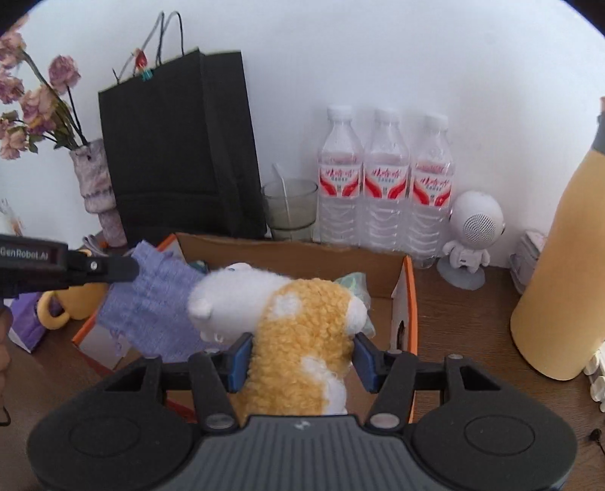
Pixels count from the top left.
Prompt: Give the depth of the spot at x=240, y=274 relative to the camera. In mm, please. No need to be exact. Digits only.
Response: 163

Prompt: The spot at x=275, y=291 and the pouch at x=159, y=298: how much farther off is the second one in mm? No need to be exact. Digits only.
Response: 56

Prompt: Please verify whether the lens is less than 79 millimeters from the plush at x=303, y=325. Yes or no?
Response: No.

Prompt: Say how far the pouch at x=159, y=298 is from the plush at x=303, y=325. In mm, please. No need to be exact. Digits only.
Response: 135

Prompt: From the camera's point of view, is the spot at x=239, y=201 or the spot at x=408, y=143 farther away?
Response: spot at x=239, y=201

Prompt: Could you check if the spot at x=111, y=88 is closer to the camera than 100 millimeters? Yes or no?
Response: No.

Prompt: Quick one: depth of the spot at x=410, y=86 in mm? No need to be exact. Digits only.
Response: 296

